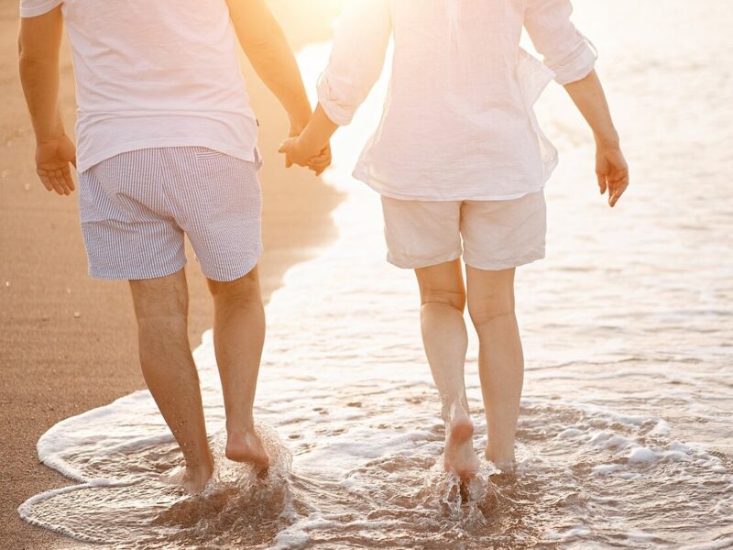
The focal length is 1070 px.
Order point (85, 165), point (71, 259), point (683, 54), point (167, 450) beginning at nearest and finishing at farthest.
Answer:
point (85, 165) → point (167, 450) → point (71, 259) → point (683, 54)

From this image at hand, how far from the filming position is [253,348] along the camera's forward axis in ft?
11.5

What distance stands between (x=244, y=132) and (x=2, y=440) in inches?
59.4

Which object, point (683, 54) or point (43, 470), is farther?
point (683, 54)

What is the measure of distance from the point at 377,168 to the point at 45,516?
59.4 inches

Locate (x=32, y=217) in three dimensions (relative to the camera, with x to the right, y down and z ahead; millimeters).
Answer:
(-2120, -363, 6762)

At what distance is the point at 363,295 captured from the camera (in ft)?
19.3

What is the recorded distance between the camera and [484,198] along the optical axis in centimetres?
333

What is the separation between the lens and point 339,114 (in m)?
3.38

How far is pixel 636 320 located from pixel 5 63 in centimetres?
749

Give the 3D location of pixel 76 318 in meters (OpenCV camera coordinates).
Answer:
(-1.42, 0.21, 5.21)

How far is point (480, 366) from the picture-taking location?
3.60 metres

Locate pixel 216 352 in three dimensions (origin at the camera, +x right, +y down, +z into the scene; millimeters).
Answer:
(-493, 255, 3506)

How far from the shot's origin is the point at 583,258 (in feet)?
21.6

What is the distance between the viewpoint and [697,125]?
1114 cm

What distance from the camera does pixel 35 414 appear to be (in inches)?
162

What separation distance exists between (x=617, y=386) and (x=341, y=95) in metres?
1.98

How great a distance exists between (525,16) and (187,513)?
1.89 meters

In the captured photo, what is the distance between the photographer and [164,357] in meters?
3.34

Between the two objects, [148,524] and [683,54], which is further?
[683,54]

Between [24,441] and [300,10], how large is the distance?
39.7ft

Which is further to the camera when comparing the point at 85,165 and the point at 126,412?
the point at 126,412

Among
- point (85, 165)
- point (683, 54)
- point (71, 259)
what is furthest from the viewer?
point (683, 54)
